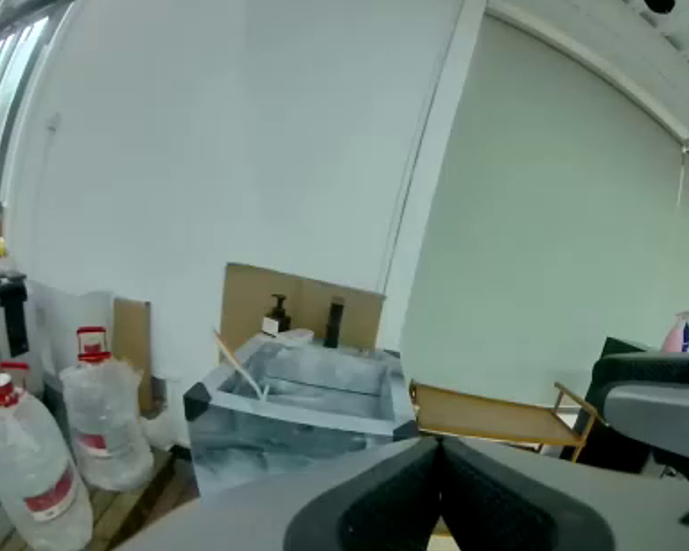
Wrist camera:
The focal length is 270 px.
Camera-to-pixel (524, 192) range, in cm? That's 106.6 centimeters.
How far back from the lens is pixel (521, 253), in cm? Pixel (521, 253) sits about 108.7 centimeters away.
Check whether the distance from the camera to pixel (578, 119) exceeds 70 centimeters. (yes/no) yes
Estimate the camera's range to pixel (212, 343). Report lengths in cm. That's 110.5 centimeters.
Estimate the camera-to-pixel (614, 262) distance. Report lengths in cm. It's about 103.9 centimeters away.
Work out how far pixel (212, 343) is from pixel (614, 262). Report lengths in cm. I get 207.6 centimeters.
